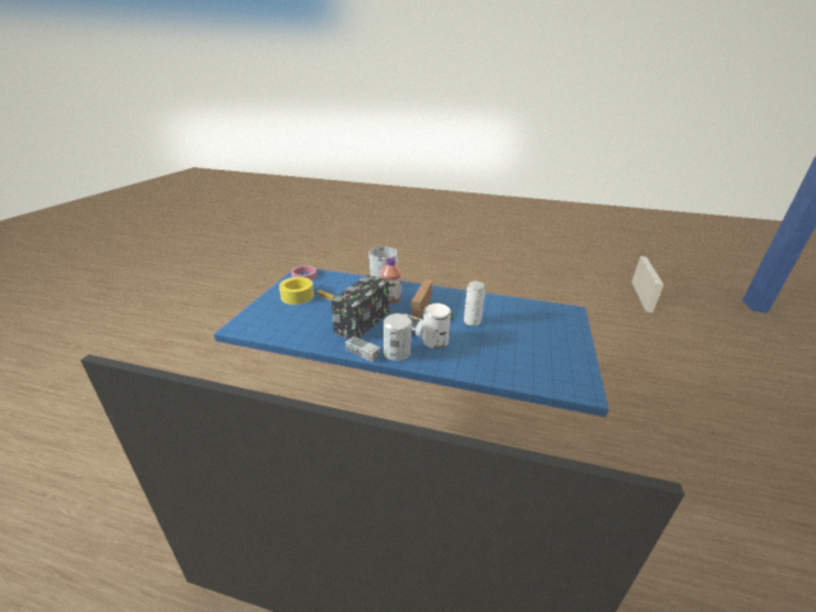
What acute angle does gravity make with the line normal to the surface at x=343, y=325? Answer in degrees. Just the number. 90
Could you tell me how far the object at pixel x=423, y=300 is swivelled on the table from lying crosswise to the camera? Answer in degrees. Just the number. 73
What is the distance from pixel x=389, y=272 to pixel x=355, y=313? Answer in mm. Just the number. 252
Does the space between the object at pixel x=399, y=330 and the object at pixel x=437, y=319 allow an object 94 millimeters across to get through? no
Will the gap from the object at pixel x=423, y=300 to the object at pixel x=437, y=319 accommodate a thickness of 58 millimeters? yes
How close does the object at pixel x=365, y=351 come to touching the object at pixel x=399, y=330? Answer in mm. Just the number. 11
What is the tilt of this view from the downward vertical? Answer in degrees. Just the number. 60
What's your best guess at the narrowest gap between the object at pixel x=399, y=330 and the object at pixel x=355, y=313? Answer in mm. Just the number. 92
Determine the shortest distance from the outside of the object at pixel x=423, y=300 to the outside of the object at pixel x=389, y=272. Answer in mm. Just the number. 71
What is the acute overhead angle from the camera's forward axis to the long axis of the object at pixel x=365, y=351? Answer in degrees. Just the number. 57
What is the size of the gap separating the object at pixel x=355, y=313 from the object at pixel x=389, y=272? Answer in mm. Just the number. 47
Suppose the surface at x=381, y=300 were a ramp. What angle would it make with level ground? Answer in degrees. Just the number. 90
